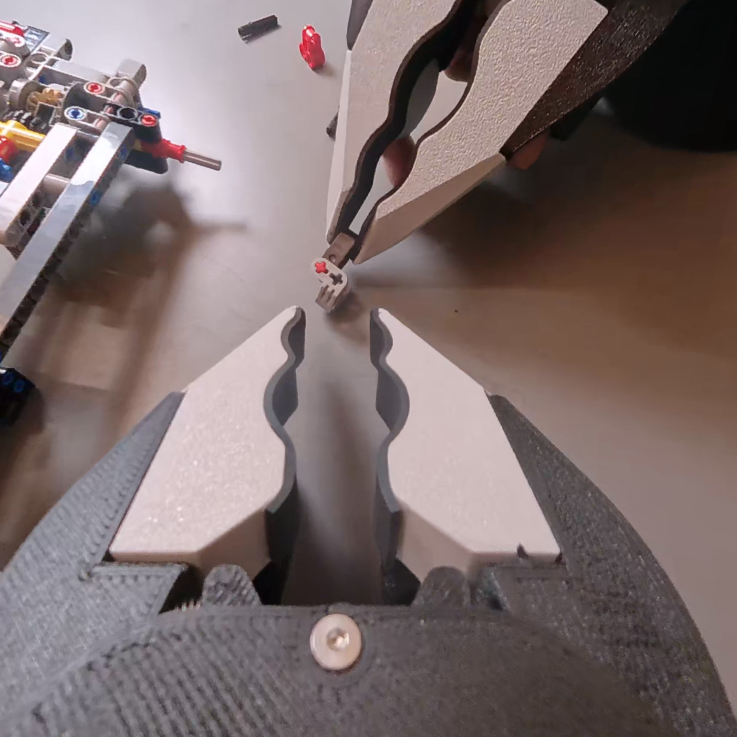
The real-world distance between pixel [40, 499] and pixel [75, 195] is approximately 10.5 centimeters.
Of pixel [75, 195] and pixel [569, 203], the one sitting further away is pixel [569, 203].
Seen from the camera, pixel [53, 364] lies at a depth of 15.6 centimeters.
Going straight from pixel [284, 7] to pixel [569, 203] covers 20.1 centimeters.
